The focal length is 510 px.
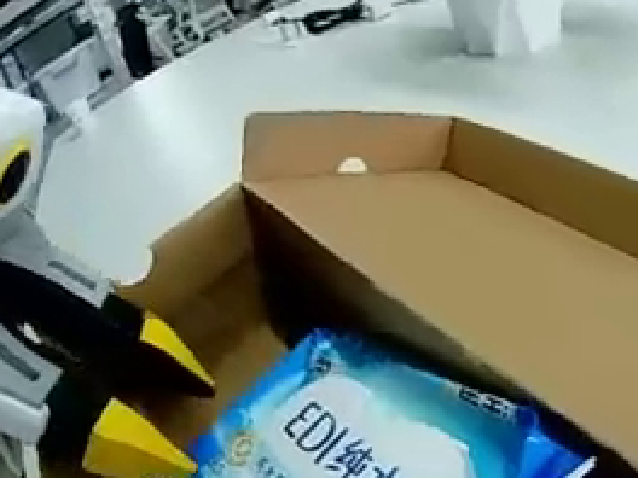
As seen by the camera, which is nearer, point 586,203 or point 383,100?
point 586,203

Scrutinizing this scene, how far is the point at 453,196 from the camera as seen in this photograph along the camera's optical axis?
29.6 centimetres

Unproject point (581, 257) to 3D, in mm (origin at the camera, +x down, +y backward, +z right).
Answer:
(7, -222, 125)

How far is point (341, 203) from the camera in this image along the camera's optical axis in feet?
0.855

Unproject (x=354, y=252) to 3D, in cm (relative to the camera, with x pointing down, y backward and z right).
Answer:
(0.5, -20.0, 1.4)

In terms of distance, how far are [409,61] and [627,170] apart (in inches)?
15.88

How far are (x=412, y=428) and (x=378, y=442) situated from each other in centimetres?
1.3

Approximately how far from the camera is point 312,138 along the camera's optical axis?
1.001 ft

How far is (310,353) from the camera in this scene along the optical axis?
223 mm

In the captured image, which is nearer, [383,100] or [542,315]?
[542,315]

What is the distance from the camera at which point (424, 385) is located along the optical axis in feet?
0.533

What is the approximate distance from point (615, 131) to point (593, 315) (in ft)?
0.892

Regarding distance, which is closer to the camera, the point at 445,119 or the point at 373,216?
the point at 373,216

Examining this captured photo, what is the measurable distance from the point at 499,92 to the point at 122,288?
1.314ft

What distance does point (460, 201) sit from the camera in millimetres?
285

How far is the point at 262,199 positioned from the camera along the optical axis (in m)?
0.261

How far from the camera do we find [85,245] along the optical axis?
58.6cm

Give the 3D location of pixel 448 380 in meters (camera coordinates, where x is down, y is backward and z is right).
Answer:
(0.046, -0.157, 0.041)

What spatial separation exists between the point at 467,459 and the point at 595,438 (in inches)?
1.63

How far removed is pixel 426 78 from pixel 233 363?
0.420 m

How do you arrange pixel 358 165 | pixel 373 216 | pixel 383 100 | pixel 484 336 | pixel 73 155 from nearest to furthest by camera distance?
1. pixel 484 336
2. pixel 373 216
3. pixel 358 165
4. pixel 383 100
5. pixel 73 155

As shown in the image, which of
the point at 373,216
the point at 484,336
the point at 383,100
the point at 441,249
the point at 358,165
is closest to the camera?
the point at 484,336

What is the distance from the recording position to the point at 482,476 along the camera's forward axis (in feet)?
0.408
